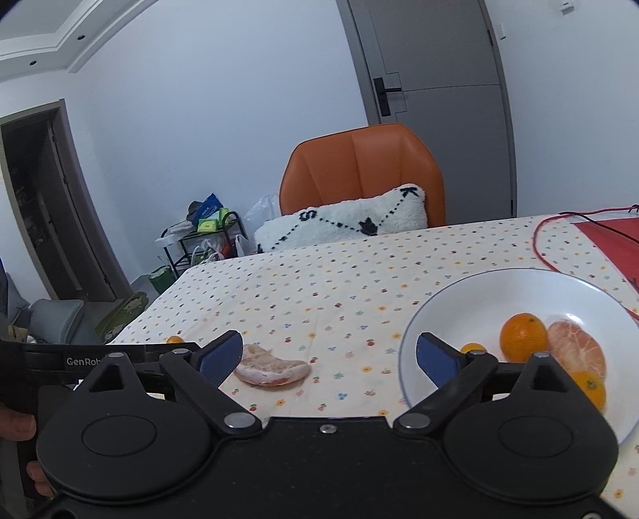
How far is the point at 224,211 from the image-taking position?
1.93 metres

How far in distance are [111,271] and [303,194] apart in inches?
97.90

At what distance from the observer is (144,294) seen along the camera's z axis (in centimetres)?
230.9

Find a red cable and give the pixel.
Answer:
[534,239]

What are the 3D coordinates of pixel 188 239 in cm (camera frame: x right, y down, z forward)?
(-106.0, -18.4, 208.4)

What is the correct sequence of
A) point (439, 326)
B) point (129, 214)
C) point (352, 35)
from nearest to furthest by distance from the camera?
point (439, 326)
point (352, 35)
point (129, 214)

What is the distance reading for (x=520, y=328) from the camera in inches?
7.33

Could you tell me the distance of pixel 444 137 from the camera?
155.5 cm

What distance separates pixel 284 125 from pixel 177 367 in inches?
73.44

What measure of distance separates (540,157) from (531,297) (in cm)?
141.8

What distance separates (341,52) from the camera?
4.660ft

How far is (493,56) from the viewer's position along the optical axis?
4.029 feet

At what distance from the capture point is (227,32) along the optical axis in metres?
1.42

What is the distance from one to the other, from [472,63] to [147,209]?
103.47 inches

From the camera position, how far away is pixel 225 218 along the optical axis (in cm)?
189.3

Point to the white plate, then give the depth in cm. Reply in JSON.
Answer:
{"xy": [439, 315], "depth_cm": 23.9}

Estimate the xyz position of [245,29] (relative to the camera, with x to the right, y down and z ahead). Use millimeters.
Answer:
(-522, -1486, 1401)

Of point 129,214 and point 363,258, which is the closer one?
point 363,258

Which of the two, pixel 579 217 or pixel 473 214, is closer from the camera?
pixel 579 217
